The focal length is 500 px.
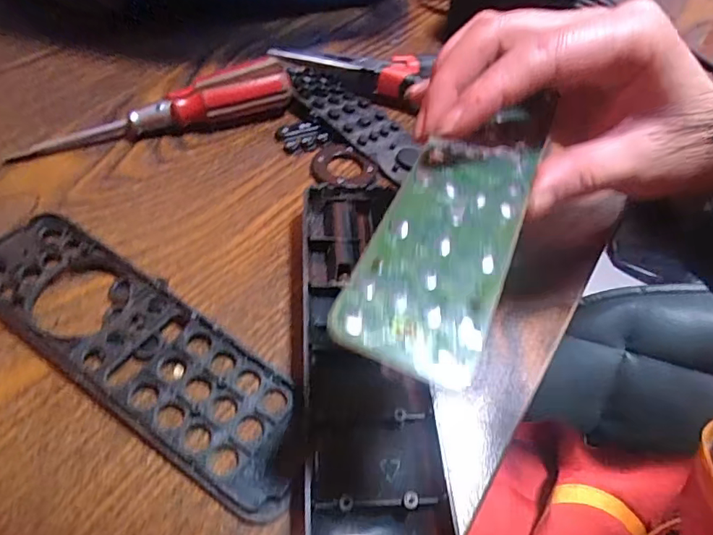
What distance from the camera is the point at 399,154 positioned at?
268 mm

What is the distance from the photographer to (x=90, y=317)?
0.629ft

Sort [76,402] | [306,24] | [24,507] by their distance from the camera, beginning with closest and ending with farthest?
[24,507] < [76,402] < [306,24]

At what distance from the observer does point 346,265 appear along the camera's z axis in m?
0.208

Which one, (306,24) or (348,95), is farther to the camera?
(306,24)

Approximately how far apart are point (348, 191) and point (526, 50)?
99 millimetres

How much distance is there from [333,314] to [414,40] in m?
0.286

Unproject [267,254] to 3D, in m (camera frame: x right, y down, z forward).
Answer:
(-0.039, -0.006, 0.222)

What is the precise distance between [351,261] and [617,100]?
113mm

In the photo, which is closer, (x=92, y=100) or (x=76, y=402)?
(x=76, y=402)

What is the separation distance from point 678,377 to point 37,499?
0.479 metres

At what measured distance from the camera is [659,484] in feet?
1.000

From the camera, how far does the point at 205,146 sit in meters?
0.259

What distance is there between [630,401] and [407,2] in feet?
1.287

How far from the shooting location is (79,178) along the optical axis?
234 millimetres

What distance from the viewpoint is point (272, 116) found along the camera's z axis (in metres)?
0.277

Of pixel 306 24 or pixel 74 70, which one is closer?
pixel 74 70

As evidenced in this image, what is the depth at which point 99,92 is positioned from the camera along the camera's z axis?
27.7cm

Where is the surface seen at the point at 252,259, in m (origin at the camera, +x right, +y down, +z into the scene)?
(-0.045, -0.003, 0.218)

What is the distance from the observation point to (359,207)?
8.99 inches

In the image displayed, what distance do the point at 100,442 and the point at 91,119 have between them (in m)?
0.176

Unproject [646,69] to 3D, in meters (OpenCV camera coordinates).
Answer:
(0.095, -0.065, 0.165)

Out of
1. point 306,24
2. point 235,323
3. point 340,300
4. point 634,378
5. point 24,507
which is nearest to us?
point 340,300
